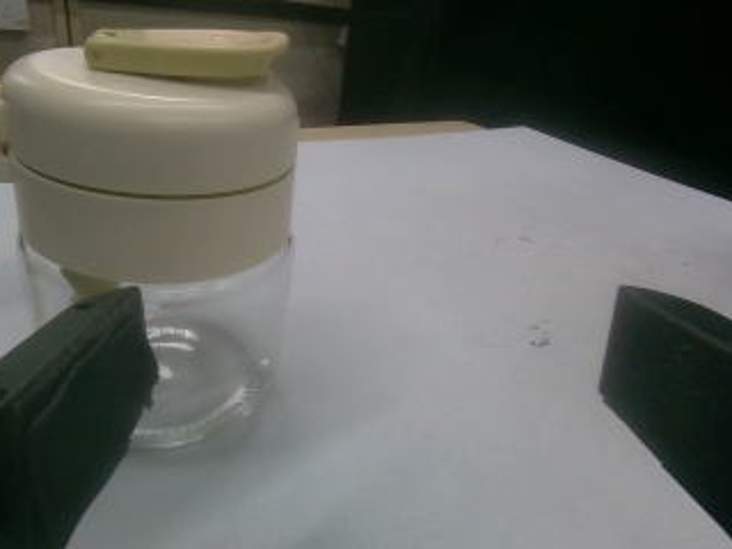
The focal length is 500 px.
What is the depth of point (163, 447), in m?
0.171
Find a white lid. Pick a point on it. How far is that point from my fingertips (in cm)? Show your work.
Where the fingertips would meet: at (367, 307), depth ≈ 11.4 cm
White lid: at (131, 133), depth ≈ 11.2 cm
Forward = object depth − fingertip depth = 11.2 − 11.4 = -0.2 cm
Right of the fingertips ≈ -5.3 cm
Down from the fingertips ≈ -3.9 cm
Distance = √(forward² + right² + down²) = √((-0.2)² + (-5.3)² + (-3.9)²) = 6.6 cm
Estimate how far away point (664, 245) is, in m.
0.399
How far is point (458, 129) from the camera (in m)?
0.652
